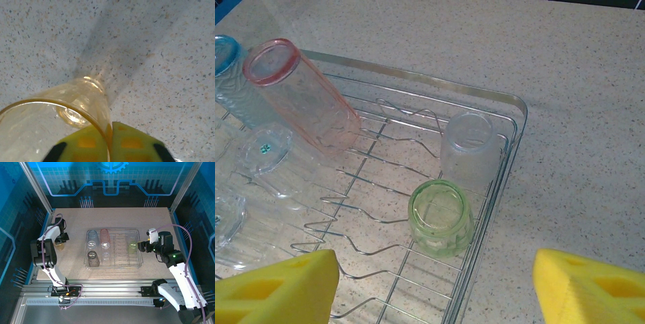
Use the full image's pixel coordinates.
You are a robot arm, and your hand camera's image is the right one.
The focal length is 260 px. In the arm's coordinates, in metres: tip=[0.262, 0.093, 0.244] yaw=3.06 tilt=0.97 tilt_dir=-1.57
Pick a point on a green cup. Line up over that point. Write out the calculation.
Green cup: pixel (442, 215)
Where the gripper would land: (460, 294)
Gap right in the image ≈ -0.009 m
Gap up in the image ≈ 0.059 m
Image right, in the arm's axes = (cos(yaw), sin(yaw)) = (cos(3.06), sin(3.06)) = (-0.997, 0.082)
Image up, in the arm's axes = (-sin(yaw), cos(yaw)) = (-0.082, -0.997)
Move = gap right · image right + gap up · image up = -0.009 · (-0.997, 0.082) + 0.059 · (-0.082, -0.997) = (0.004, -0.060) m
Goal = tip + move = (0.262, 0.093) + (0.004, -0.060) = (0.266, 0.033) m
Distance to move = √(0.004² + (-0.060)²) = 0.060 m
Lined up before moving (within 0.02 m)? 0.060 ≥ 0.02, so no
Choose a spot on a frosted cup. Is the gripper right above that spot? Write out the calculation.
Frosted cup: pixel (467, 148)
Where the gripper would land: (460, 294)
Gap right in the image ≈ 0.018 m
Gap up in the image ≈ 0.124 m
Image right, in the arm's axes = (cos(yaw), sin(yaw)) = (cos(3.06), sin(3.06)) = (-0.997, 0.082)
Image up, in the arm's axes = (-sin(yaw), cos(yaw)) = (-0.082, -0.997)
Move = gap right · image right + gap up · image up = 0.018 · (-0.997, 0.082) + 0.124 · (-0.082, -0.997) = (-0.028, -0.122) m
Goal = tip + move = (0.262, 0.093) + (-0.028, -0.122) = (0.234, -0.029) m
Distance to move = √((-0.028)² + (-0.122)²) = 0.125 m
Lined up (within 0.02 m)? 0.125 ≥ 0.02, so no
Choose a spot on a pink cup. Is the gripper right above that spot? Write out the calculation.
Pink cup: pixel (301, 94)
Where the gripper would land: (460, 294)
Gap right in the image ≈ -0.159 m
Gap up in the image ≈ 0.195 m
Image right, in the arm's axes = (cos(yaw), sin(yaw)) = (cos(3.06), sin(3.06)) = (-0.997, 0.082)
Image up, in the arm's axes = (-sin(yaw), cos(yaw)) = (-0.082, -0.997)
Move = gap right · image right + gap up · image up = -0.159 · (-0.997, 0.082) + 0.195 · (-0.082, -0.997) = (0.143, -0.207) m
Goal = tip + move = (0.262, 0.093) + (0.143, -0.207) = (0.405, -0.114) m
Distance to move = √(0.143² + (-0.207)²) = 0.252 m
Lined up (within 0.02 m)? 0.252 ≥ 0.02, so no
